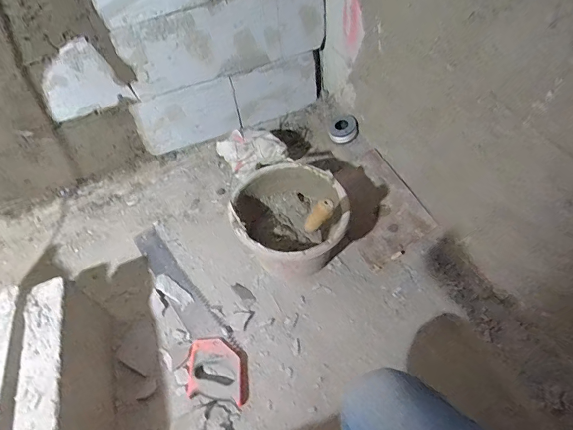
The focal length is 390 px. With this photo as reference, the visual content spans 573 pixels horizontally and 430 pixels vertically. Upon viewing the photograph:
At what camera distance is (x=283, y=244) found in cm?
91.8

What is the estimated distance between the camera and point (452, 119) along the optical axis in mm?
769

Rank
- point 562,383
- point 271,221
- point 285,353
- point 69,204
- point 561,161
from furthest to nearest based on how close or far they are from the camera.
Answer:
point 69,204, point 271,221, point 285,353, point 562,383, point 561,161

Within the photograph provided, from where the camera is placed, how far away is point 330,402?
31.53 inches

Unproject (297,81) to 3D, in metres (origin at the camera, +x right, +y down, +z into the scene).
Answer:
(0.037, -0.440, 1.286)

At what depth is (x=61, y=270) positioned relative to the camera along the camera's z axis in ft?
3.539

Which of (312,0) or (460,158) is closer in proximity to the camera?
(460,158)

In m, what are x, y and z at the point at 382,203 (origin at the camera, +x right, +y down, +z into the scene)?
(0.260, -0.031, 1.056)

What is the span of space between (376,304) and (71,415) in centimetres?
66.4

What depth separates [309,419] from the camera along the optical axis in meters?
0.778

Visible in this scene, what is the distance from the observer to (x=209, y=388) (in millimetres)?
824

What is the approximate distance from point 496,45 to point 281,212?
583 mm

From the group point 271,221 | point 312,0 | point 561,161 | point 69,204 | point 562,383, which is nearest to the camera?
point 561,161

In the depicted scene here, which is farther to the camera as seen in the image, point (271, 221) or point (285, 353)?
point (271, 221)

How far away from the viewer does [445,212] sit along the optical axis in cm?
95.1

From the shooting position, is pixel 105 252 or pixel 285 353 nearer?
pixel 285 353

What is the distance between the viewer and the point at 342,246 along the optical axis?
1034 mm

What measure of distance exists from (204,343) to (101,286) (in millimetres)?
347

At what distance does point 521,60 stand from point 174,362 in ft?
2.866

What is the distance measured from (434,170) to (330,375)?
52.3 cm

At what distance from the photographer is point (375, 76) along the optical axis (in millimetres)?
992

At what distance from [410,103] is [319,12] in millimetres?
430

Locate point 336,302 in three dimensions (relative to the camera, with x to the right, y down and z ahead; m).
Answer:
(0.122, 0.214, 0.954)
